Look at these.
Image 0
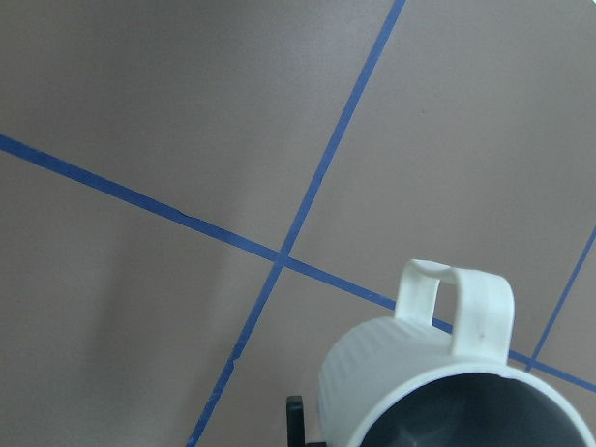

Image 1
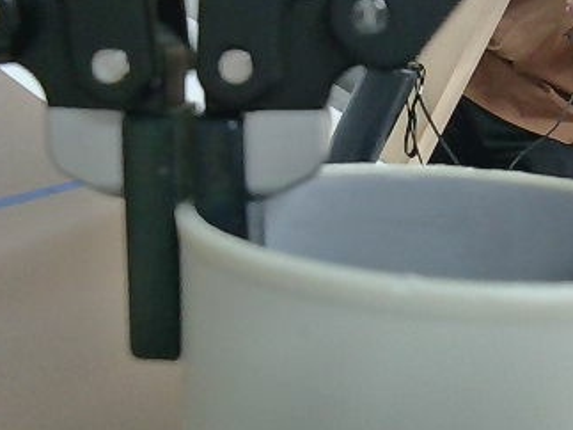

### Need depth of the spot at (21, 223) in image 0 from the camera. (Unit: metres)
0.322 m

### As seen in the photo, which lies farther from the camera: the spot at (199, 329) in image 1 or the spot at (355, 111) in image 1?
the spot at (355, 111) in image 1

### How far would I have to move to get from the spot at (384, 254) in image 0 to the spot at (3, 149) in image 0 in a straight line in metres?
0.334 m

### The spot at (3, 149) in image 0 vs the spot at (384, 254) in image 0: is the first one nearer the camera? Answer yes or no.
yes

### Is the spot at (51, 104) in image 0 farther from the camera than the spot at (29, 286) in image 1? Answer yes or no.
no

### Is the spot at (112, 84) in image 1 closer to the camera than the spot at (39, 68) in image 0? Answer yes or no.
yes

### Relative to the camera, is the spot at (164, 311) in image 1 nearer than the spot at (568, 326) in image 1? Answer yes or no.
no

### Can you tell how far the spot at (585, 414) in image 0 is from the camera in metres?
0.662 m

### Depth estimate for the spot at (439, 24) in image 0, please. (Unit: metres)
0.426 m

